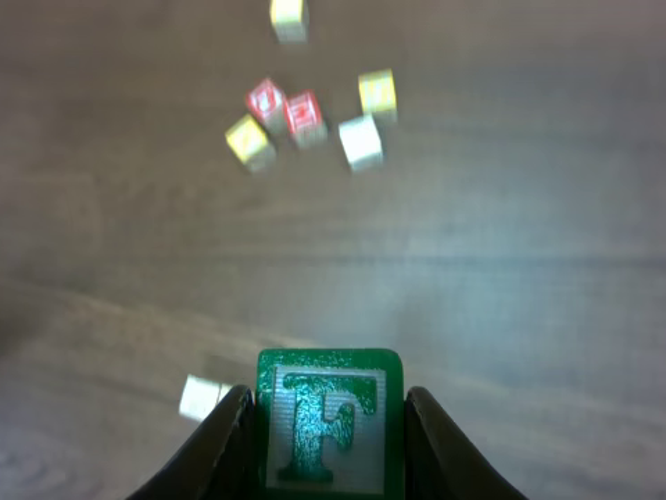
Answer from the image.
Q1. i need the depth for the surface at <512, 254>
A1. That's 374 mm.

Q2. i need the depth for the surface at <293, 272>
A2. That's 406 mm.

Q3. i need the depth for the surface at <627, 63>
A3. That's 383 mm.

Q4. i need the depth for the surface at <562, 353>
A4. That's 354 mm.

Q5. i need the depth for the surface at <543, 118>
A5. That's 388 mm.

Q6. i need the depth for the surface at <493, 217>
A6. That's 382 mm.

